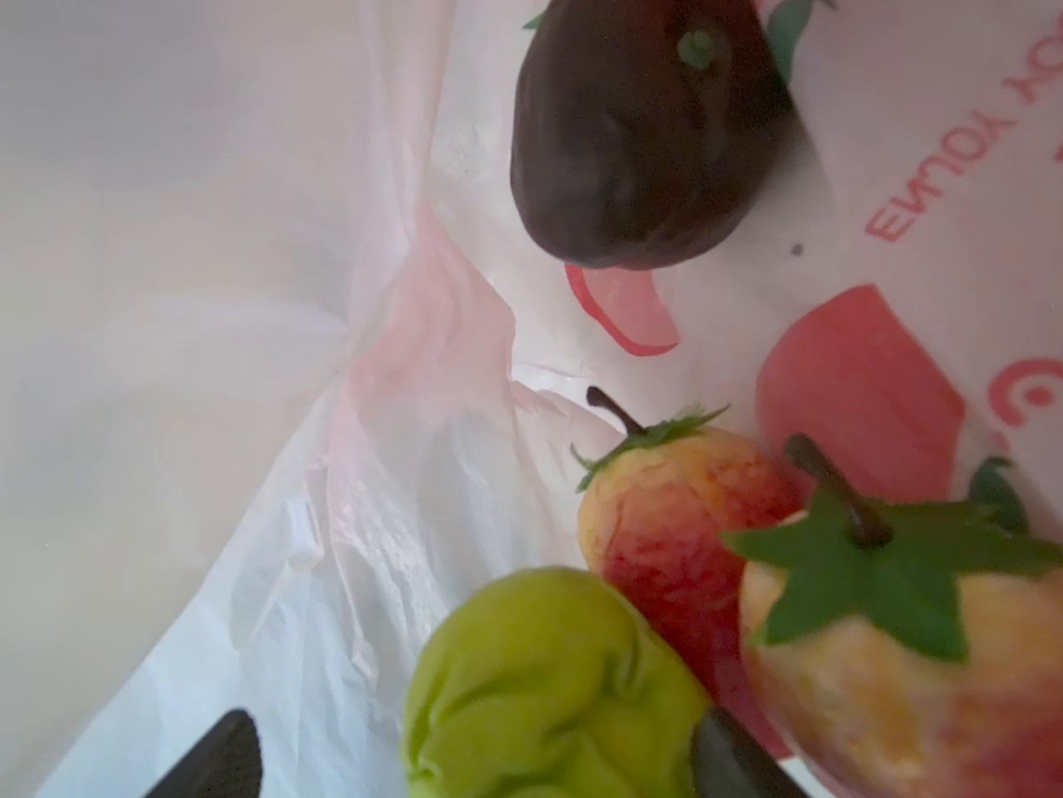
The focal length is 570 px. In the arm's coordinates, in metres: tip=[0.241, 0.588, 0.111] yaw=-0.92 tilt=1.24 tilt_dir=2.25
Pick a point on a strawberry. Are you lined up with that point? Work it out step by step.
Strawberry: pixel (682, 525)
Where the gripper would land, going straight down: (588, 695)
Error right in the image ≈ -0.025 m, ignoring height (the point only appears right of the landing spot because of the viewpoint)
Error up in the image ≈ 0.007 m
Image right, in the arm's axes = (cos(yaw), sin(yaw)) = (cos(-0.92), sin(-0.92)) = (0.606, -0.796)
Image up, in the arm's axes = (-sin(yaw), cos(yaw)) = (0.796, 0.606)
Move = error right × image right + error up × image up = -0.025 × (0.606, -0.796) + 0.007 × (0.796, 0.606) = (-0.010, 0.024) m
Goal = tip + move = (0.241, 0.588) + (-0.010, 0.024) = (0.231, 0.612) m
Distance to move = √((-0.010)² + 0.024²) = 0.026 m
Lined up (within 0.02 m)? 0.026 ≥ 0.02, so no
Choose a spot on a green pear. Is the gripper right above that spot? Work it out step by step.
Green pear: pixel (551, 746)
Where the gripper would land, going straight down: (588, 695)
Error right in the image ≈ 0.003 m
Error up in the image ≈ -0.004 m
Image right, in the arm's axes = (cos(yaw), sin(yaw)) = (cos(-0.92), sin(-0.92)) = (0.606, -0.796)
Image up, in the arm's axes = (-sin(yaw), cos(yaw)) = (0.796, 0.606)
Move = error right × image right + error up × image up = 0.003 × (0.606, -0.796) + (-0.004) × (0.796, 0.606) = (-0.001, -0.005) m
Goal = tip + move = (0.241, 0.588) + (-0.001, -0.005) = (0.240, 0.583) m
Distance to move = √((-0.001)² + (-0.005)²) = 0.005 m
Lined up (within 0.02 m)? 0.005 < 0.02, so yes
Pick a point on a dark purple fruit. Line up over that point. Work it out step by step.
Dark purple fruit: pixel (637, 103)
Where the gripper would land, going straight down: (588, 695)
Error right in the image ≈ -0.056 m, ignoring height (the point only appears right of the landing spot because of the viewpoint)
Error up in the image ≈ 0.087 m
Image right, in the arm's axes = (cos(yaw), sin(yaw)) = (cos(-0.92), sin(-0.92)) = (0.606, -0.796)
Image up, in the arm's axes = (-sin(yaw), cos(yaw)) = (0.796, 0.606)
Move = error right × image right + error up × image up = -0.056 × (0.606, -0.796) + 0.087 × (0.796, 0.606) = (0.035, 0.097) m
Goal = tip + move = (0.241, 0.588) + (0.035, 0.097) = (0.276, 0.685) m
Distance to move = √(0.035² + 0.097²) = 0.103 m
Lined up before moving (within 0.02 m)? 0.103 ≥ 0.02, so no
